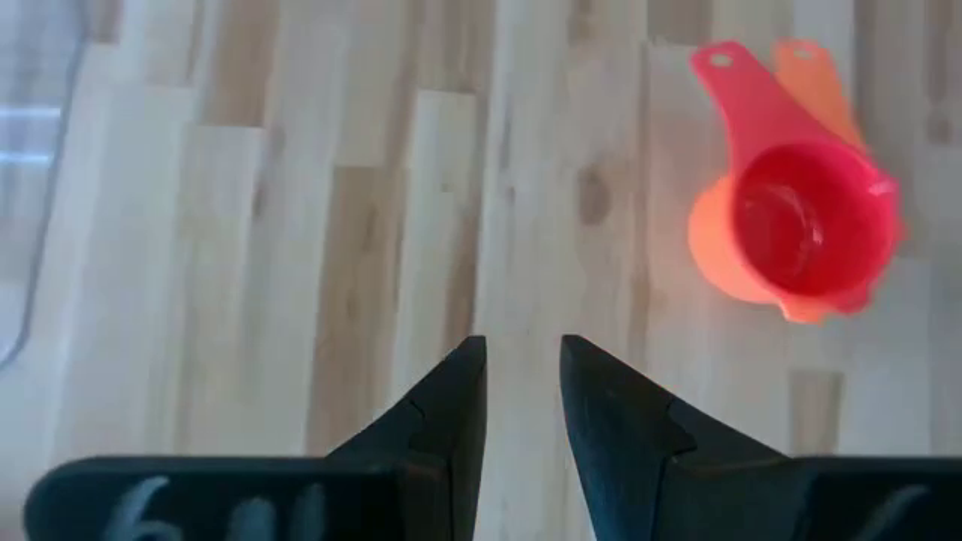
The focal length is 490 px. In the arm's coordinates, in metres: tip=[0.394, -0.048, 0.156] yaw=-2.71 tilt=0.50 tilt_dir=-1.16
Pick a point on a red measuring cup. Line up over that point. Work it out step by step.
Red measuring cup: at (792, 223)
Going straight down, the gripper lands at: (501, 353)
Offset right in the image ≈ 0.167 m
Offset up in the image ≈ 0.071 m
Image right, in the arm's axes = (cos(yaw), sin(yaw)) = (cos(-2.71), sin(-2.71)) = (-0.908, -0.418)
Image up, in the arm's axes = (-sin(yaw), cos(yaw)) = (0.418, -0.908)
Move = offset right × image right + offset up × image up = 0.167 × (-0.908, -0.418) + 0.071 × (0.418, -0.908) = (-0.122, -0.134) m
Target = tip + move = (0.394, -0.048) + (-0.122, -0.134) = (0.272, -0.182) m
Distance to move = √((-0.122)² + (-0.134)²) = 0.181 m
Lined up before the move (within 0.02 m)? 0.181 ≥ 0.02, so no
